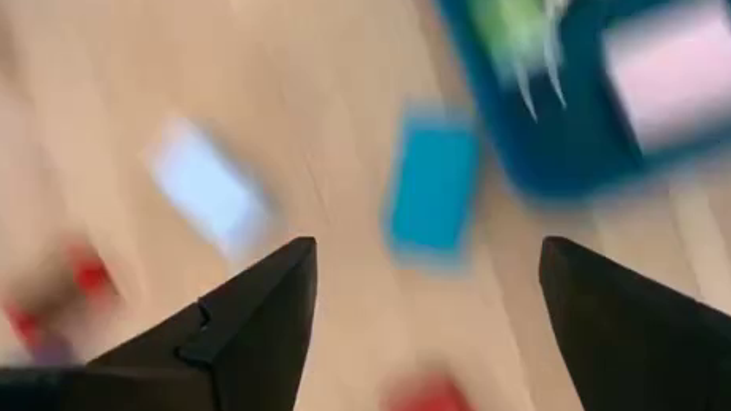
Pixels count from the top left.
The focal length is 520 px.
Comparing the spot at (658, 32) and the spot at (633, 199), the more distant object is the spot at (633, 199).
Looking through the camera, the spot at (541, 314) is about 23.1 cm away.
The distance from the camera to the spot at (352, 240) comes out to 25.7 cm.
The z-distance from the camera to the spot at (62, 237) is 31.4 cm.
